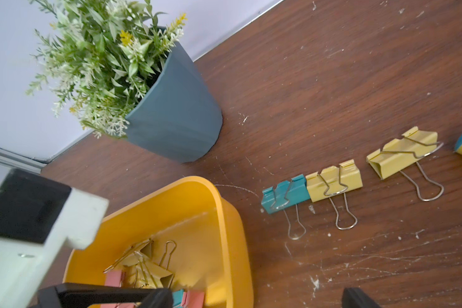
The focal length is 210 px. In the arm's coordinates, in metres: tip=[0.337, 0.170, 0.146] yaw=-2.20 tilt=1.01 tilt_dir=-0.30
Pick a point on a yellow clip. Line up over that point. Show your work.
Yellow clip: at (334, 181)
Where the gripper would land: (312, 299)
Error right in the image ≈ 0.038 m
Error up in the image ≈ 0.096 m
Image right, in the arm's axes = (cos(yaw), sin(yaw)) = (cos(-2.20), sin(-2.20)) = (-0.589, -0.808)
Image up, in the arm's axes = (-sin(yaw), cos(yaw)) = (0.808, -0.589)
Move = error right * image right + error up * image up = 0.038 * (-0.589, -0.808) + 0.096 * (0.808, -0.589) = (0.055, -0.087) m
Target = tip + move = (0.337, 0.170) + (0.055, -0.087) = (0.392, 0.083) m
Length of the move = sqrt(0.055^2 + (-0.087)^2) = 0.103 m
Lined up to begin with (within 0.02 m)? 0.103 >= 0.02, so no
